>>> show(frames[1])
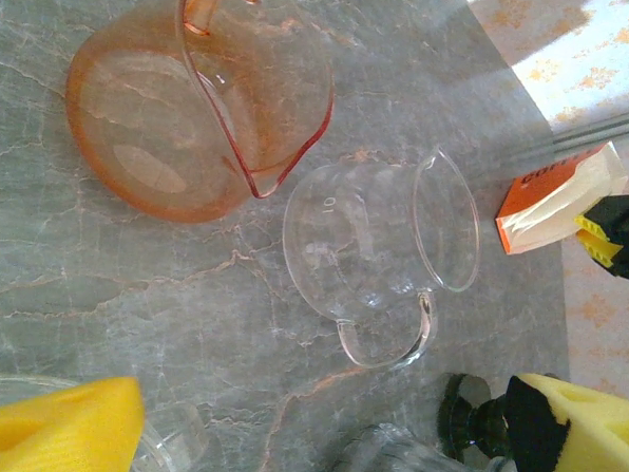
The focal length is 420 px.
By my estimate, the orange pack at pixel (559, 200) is 0.490 m from the camera.
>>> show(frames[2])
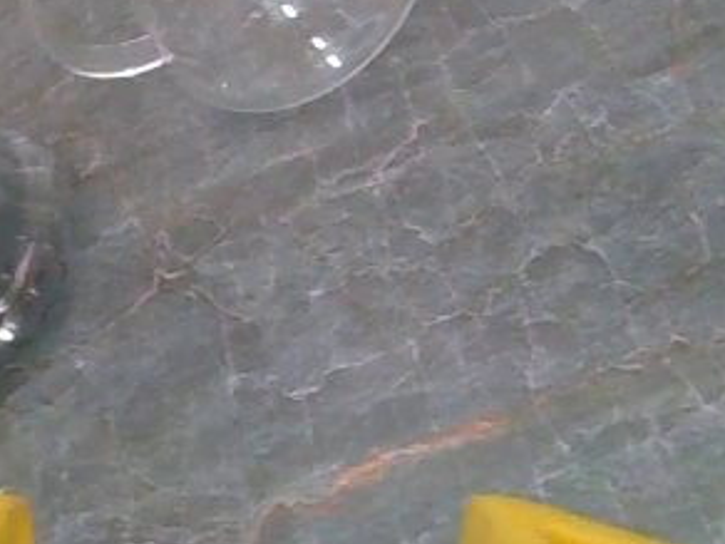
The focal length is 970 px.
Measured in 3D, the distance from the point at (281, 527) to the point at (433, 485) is 0.049 m.
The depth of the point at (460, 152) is 0.299 m.
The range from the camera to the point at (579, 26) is 0.293 m.
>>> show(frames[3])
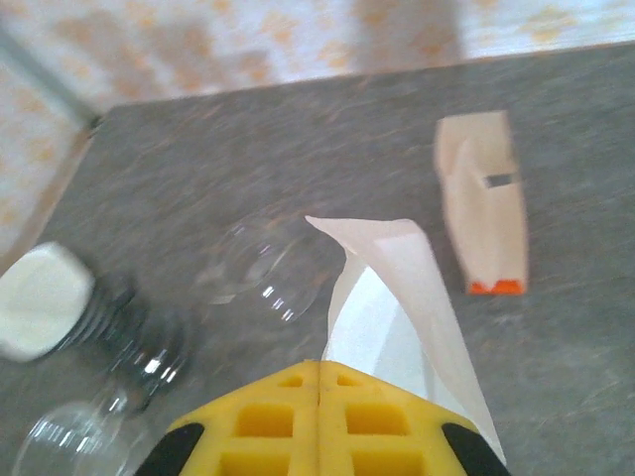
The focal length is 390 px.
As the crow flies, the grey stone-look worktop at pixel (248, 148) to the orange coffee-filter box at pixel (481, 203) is 0.389 m.
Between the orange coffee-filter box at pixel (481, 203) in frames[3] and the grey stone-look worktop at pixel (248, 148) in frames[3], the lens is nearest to the orange coffee-filter box.
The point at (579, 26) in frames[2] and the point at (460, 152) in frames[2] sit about 0.051 m from each other.
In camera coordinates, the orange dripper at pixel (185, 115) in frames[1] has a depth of 0.228 m.
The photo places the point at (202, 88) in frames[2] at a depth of 0.354 m.
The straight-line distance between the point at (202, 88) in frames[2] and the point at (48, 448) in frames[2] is 0.142 m.
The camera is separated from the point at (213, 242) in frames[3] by 0.545 m.
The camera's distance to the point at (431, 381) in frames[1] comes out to 0.368 m.
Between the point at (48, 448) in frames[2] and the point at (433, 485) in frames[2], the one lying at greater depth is the point at (48, 448) in frames[2].
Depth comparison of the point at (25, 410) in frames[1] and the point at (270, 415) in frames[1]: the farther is the point at (270, 415) in frames[1].
